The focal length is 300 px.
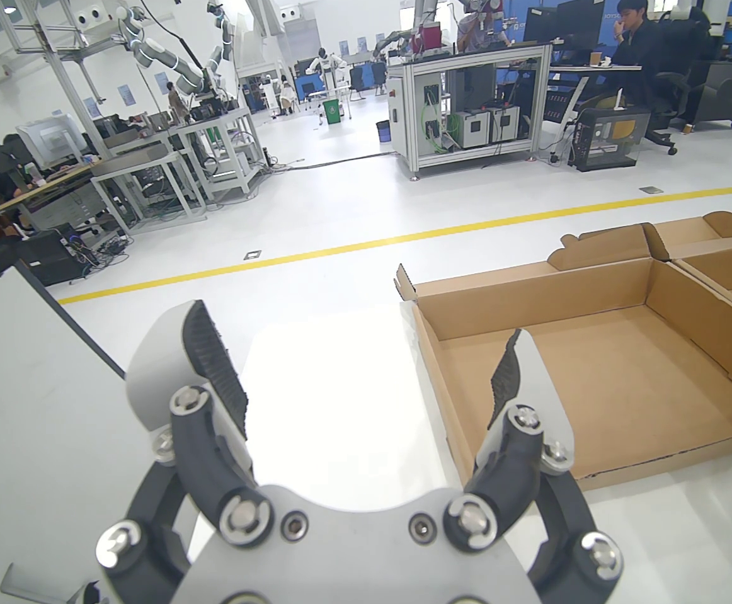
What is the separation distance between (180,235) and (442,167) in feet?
8.652

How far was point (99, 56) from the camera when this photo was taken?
15.575 ft

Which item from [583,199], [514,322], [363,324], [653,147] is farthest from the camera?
[653,147]

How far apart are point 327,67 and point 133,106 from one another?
3794 millimetres

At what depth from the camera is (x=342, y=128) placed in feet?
18.258

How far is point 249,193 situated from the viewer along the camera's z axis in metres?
3.396

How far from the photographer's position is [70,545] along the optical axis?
375 millimetres

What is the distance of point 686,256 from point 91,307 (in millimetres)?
2914

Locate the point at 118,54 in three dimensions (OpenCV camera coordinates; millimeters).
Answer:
(-4264, -4284, 4814)

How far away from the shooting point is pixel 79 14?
113.70 inches

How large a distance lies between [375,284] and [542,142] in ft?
8.162

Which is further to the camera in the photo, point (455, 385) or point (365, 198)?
point (365, 198)

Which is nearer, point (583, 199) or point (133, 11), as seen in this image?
point (583, 199)

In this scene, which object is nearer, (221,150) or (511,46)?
(511,46)

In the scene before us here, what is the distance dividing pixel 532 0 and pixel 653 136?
2449 mm

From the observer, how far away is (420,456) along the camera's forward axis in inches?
11.50

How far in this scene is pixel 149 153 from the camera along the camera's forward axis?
2.915 meters

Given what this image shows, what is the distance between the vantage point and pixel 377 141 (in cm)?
442.5

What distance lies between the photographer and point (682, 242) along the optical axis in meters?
0.562

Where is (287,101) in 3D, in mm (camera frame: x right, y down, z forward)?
(-1817, -4642, 6985)

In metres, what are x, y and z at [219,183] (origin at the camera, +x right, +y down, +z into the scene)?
(-1.679, -1.359, 3.421)

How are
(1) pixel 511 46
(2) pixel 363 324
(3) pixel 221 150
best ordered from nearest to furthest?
(2) pixel 363 324 < (1) pixel 511 46 < (3) pixel 221 150

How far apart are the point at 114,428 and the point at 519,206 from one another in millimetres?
2487
